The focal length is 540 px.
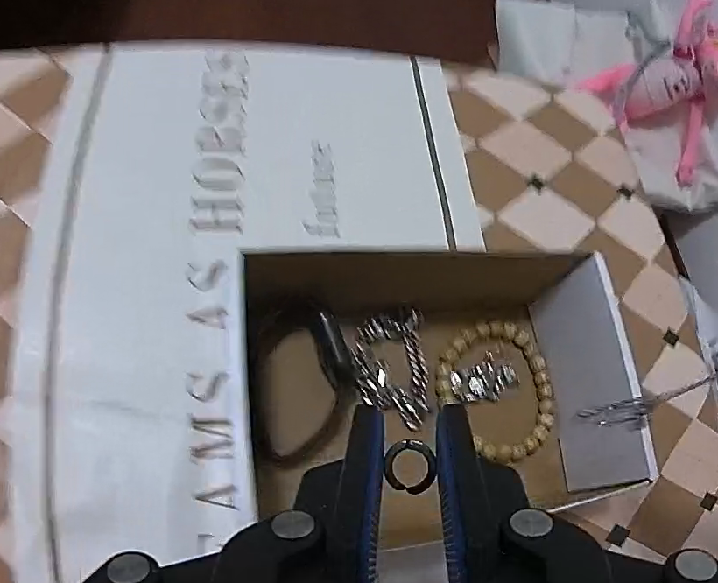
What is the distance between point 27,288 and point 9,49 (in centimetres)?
90.0

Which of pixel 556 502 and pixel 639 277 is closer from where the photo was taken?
pixel 556 502

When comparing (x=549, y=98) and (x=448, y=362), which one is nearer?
(x=448, y=362)

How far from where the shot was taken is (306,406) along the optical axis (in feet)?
0.848

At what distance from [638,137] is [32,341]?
89.5 centimetres

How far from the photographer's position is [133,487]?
22.4 cm

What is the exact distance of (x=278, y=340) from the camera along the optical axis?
0.877ft

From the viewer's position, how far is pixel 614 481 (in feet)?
0.763

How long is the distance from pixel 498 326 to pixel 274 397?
0.128 meters

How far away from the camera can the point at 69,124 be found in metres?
0.291

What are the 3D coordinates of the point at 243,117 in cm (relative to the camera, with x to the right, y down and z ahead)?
(-7.4, -10.9, 32.2)

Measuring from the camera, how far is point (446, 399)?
27.3 centimetres

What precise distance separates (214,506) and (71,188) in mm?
192

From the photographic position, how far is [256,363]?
10.11 inches

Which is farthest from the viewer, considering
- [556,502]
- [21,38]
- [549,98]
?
[21,38]

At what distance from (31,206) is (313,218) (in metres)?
0.168

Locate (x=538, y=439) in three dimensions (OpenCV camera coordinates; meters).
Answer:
(0.096, 0.080, 0.271)

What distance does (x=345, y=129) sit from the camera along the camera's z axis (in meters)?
0.336

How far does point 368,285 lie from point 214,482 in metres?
0.118

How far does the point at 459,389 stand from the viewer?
0.278 m

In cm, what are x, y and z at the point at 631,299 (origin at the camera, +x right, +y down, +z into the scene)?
(18.6, 0.6, 33.4)

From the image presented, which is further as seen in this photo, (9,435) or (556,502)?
(556,502)

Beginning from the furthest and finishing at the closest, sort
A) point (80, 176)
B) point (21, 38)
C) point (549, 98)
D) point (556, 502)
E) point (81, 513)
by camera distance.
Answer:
point (21, 38) > point (549, 98) > point (80, 176) > point (556, 502) > point (81, 513)
